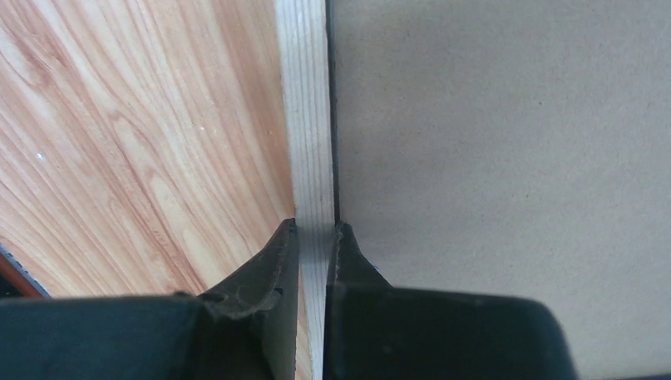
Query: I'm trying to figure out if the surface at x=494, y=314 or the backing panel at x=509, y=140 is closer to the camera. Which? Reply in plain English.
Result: The surface at x=494, y=314 is nearer the lens.
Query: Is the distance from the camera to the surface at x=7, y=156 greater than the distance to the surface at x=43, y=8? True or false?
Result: True
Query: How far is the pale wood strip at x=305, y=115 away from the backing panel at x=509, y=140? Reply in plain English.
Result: Roughly 3.3 inches in a straight line.
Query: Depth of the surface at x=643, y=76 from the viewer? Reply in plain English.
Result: Roughly 5.4 inches from the viewpoint.
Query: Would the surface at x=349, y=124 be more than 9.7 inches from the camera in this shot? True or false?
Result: False
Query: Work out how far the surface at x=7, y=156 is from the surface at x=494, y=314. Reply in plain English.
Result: approx 6.7 inches
